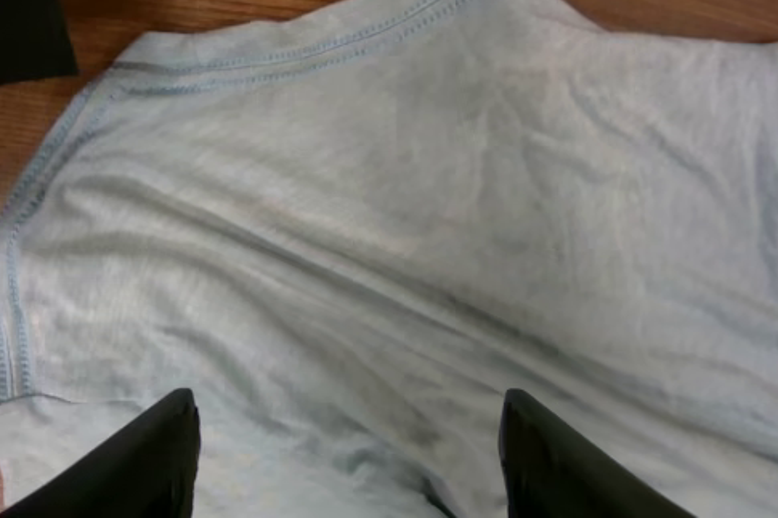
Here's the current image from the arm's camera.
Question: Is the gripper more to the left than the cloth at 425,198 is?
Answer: yes

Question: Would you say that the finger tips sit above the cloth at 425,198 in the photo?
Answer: No.

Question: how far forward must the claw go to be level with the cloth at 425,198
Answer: 5 in ahead.

